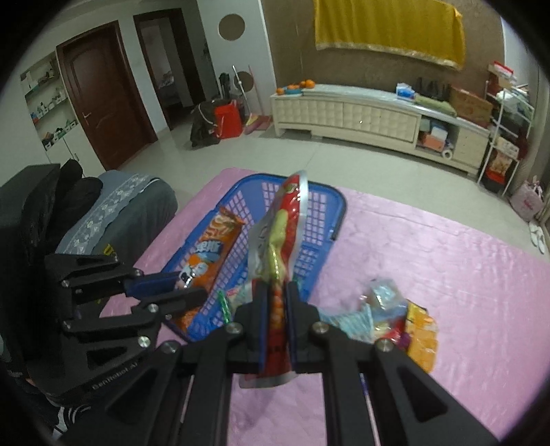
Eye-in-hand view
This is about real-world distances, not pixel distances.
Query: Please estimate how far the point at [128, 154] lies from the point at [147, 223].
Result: The 3D distance between the point at [128, 154] and the point at [147, 223] comes to 2.29 metres.
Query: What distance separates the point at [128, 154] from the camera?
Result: The range from the camera to the point at [128, 154] is 2.10 metres.
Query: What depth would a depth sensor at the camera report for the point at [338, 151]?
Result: The picture puts the point at [338, 151] at a depth of 1.37 metres.
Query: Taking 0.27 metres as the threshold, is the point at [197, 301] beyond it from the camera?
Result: no
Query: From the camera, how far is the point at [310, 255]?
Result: The point at [310, 255] appears at a camera distance of 0.37 metres.
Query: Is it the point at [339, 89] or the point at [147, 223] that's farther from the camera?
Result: Ranking the point at [339, 89] and the point at [147, 223] by depth, the farther comes out as the point at [339, 89].
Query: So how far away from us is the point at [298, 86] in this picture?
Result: The point at [298, 86] lies at roughly 1.33 metres from the camera.
